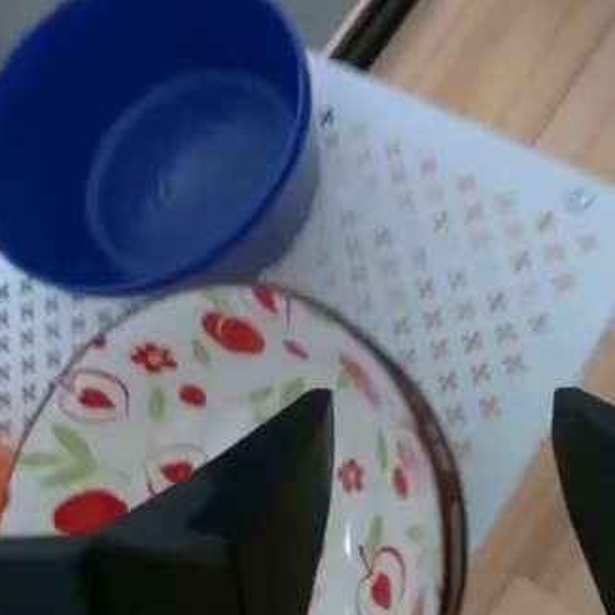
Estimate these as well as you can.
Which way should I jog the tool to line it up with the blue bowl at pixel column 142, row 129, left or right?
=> left
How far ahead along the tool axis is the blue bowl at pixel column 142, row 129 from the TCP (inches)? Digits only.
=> 6.3
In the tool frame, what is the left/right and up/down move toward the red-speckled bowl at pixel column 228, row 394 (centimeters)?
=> left 6.1 and down 3.2
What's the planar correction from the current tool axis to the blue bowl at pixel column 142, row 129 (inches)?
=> left 4.4 and up 1.6
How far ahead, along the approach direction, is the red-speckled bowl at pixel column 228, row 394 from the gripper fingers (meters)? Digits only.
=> 0.073
